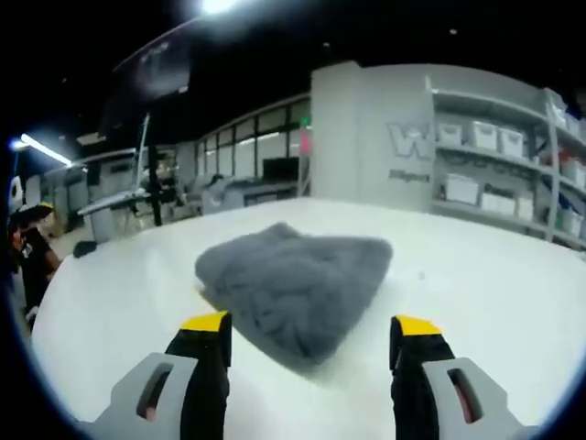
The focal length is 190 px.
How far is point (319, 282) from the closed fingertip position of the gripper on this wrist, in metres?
0.041

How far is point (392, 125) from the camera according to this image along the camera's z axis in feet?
6.707

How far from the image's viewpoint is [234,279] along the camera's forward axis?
0.574 feet

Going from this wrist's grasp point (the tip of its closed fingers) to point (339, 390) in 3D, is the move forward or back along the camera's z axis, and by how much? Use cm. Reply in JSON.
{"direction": "back", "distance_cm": 2.1}

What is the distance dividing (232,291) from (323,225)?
39.0 cm

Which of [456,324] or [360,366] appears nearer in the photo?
[360,366]

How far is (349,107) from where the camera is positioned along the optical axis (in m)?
2.150

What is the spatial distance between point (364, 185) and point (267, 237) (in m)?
2.426

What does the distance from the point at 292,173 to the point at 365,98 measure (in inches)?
62.42

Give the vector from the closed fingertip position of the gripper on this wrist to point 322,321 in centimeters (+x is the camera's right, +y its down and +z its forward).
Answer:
(0.2, 1.3, 0.3)

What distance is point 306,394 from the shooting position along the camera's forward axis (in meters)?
0.104

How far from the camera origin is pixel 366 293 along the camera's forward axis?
0.156 meters

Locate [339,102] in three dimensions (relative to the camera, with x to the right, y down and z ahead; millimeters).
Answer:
(466, -1699, 2199)

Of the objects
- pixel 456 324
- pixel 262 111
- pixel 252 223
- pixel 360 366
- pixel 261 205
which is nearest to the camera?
pixel 360 366

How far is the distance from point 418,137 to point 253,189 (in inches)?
82.96

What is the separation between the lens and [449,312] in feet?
0.561

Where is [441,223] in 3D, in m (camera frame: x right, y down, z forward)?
(0.493, -0.018, 0.574)

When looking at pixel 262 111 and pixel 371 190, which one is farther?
pixel 262 111

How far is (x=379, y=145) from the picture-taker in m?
2.217

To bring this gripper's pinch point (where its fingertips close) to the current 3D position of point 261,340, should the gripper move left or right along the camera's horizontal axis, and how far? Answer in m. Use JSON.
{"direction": "left", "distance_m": 0.051}

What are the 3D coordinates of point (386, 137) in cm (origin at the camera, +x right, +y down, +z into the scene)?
(104.9, -116.4, 213.2)

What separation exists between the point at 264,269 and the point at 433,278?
0.251m

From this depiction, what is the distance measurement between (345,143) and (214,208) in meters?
1.901

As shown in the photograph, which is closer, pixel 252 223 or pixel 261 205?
pixel 252 223

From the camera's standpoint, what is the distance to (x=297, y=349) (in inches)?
4.81

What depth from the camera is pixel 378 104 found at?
206.6cm

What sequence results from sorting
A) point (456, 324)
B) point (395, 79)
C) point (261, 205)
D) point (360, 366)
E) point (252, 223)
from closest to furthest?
point (360, 366) < point (456, 324) < point (252, 223) < point (261, 205) < point (395, 79)
